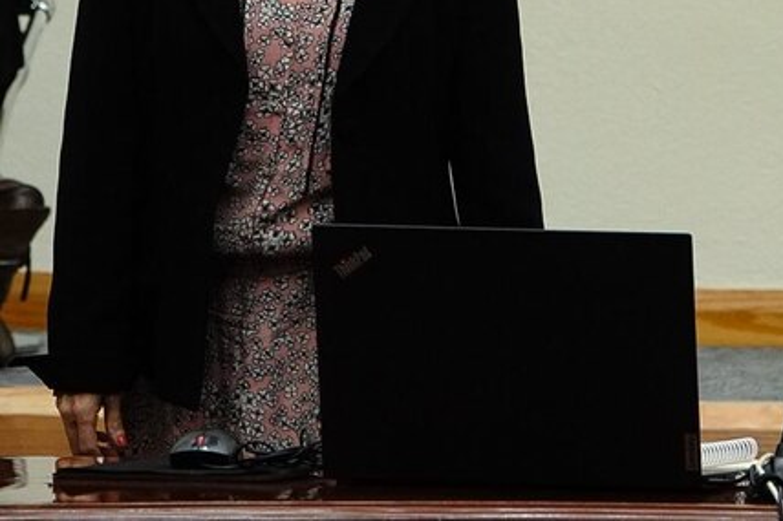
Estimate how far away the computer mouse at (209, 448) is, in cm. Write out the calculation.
Edge pixels: (170, 448), (241, 448)
Real size ~ 6.0 cm
Apparent size = 241 - 170 = 71 px
Focal length ~ 8150 px
Depth = focal length * real size / apparent size = 8150 * 6.0 / 71 = 688.7 cm
